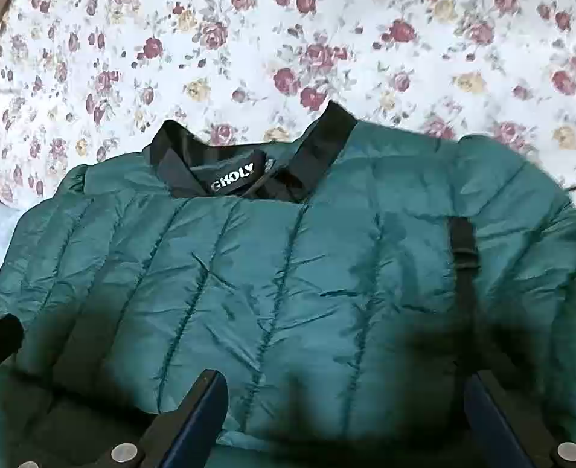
Estimate the camera's range to the point at <304, 462>. Roughly is fine.
Answer: 15 cm
Estimate the camera's range to the point at <494, 267>. Roughly is fine.
Answer: 18 cm
Estimate the camera's range to the point at <353, 296>. Roughly is fine.
Answer: 19 cm
Estimate the camera's range to the point at <410, 98>. Roughly is fine.
Answer: 30 cm
Estimate the camera's range to the point at <520, 185>. Roughly is fine.
Answer: 21 cm
Estimate the camera's range to the point at <221, 113>. Roughly is fine.
Answer: 35 cm
What's the range from the camera to the point at <547, 438>? Roughly is fine.
Answer: 6 cm
